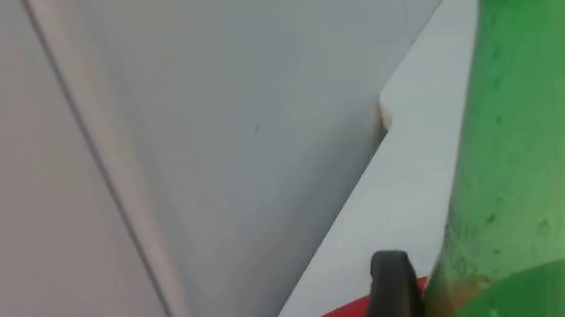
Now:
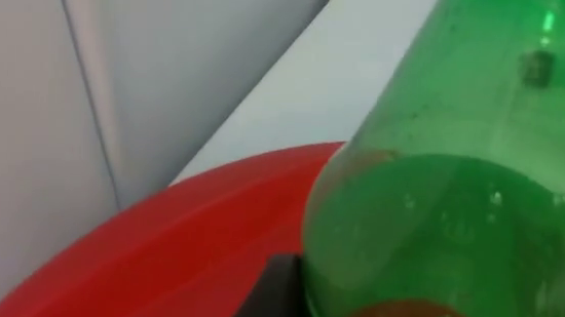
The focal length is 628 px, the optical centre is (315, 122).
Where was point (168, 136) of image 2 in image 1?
[244, 302]
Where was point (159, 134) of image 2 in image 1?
[233, 301]
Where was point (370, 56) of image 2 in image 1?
[438, 177]
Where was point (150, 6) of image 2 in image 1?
[200, 172]
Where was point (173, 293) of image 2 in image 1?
out of view
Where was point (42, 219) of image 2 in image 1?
out of view
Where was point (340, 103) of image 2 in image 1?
[415, 231]
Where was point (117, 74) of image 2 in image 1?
[177, 246]
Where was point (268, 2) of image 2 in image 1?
[325, 145]
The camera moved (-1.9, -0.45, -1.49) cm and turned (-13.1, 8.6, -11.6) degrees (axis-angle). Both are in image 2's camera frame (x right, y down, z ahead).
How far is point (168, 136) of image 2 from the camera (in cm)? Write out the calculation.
Same point in image 1: (244, 302)
Lens distortion: small
Without the rotation = (244, 302) rotated by (13.1, -8.6, 11.6) degrees = (130, 130)
Disparity in x = 130 - 168 = -38 px
Pixels from centre = 130 - 315 = -185 px
Depth = (focal length * move right - pixels from centre * move ahead) / disparity = (628 * (-1.9) - (-185) * (-1.49)) / (-38) = (-1193.2 - 275.65) / (-38) = -1468.85 / (-38) = 38.7 cm
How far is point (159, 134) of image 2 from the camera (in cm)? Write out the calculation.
Same point in image 1: (233, 301)
Lens distortion: small
Without the rotation = (233, 301) rotated by (13.1, -8.6, 11.6) degrees = (119, 128)
Disparity in x = 119 - 159 = -40 px
Pixels from centre = 119 - 315 = -196 px
Depth = (focal length * move right - pixels from centre * move ahead) / disparity = (628 * (-1.9) - (-196) * (-1.49)) / (-40) = (-1193.2 - 292.04) / (-40) = -1485.24 / (-40) = 37.1 cm
